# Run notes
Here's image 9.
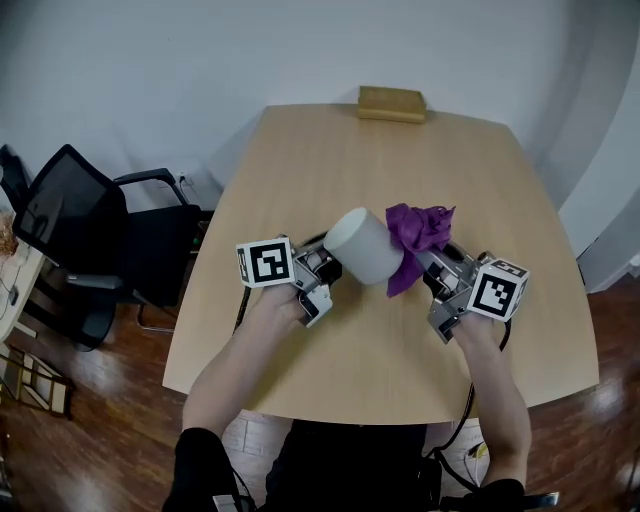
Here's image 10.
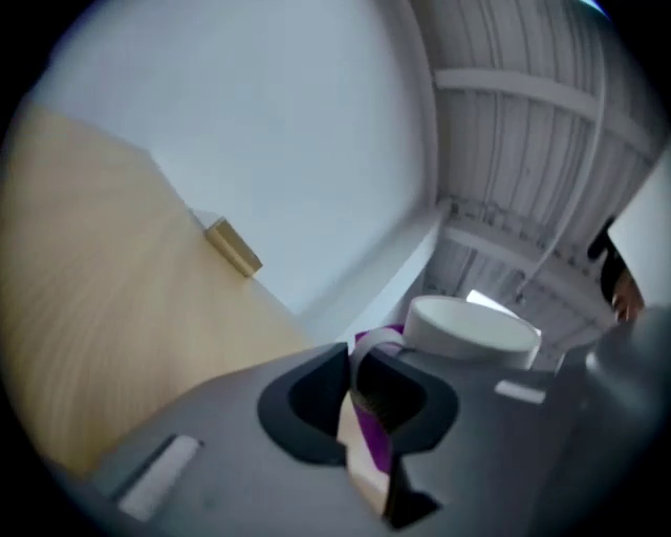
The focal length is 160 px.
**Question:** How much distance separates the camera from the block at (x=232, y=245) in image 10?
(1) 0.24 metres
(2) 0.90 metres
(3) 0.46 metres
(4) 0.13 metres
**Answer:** 3

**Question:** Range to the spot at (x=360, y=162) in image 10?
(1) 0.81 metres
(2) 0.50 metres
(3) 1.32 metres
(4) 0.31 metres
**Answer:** 1

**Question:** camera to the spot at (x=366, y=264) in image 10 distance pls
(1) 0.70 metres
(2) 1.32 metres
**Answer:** 2

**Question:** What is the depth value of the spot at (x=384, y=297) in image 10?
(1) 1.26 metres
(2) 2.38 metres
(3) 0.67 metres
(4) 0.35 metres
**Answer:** 1

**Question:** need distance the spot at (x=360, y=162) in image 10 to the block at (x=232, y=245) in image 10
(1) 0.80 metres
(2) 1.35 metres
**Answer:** 1

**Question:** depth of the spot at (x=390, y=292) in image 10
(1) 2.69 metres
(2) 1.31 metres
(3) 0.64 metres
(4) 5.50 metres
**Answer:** 2

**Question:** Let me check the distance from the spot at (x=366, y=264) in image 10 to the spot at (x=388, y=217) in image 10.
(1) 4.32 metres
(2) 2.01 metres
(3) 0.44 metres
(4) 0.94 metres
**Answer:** 3

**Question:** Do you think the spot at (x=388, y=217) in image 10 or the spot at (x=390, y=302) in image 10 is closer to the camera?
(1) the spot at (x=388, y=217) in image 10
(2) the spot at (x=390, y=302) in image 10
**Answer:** 1

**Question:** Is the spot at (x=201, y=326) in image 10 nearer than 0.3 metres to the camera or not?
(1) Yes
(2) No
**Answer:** 1

